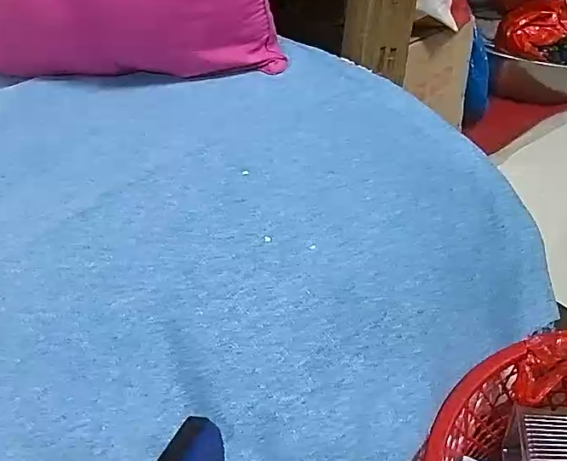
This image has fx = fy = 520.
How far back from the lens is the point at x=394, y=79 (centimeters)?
74.0
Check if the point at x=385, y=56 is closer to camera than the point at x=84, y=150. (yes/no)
No
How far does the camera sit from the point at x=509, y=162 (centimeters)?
109.3
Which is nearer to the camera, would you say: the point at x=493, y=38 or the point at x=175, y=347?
point at x=175, y=347
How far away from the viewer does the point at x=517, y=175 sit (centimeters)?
105.7
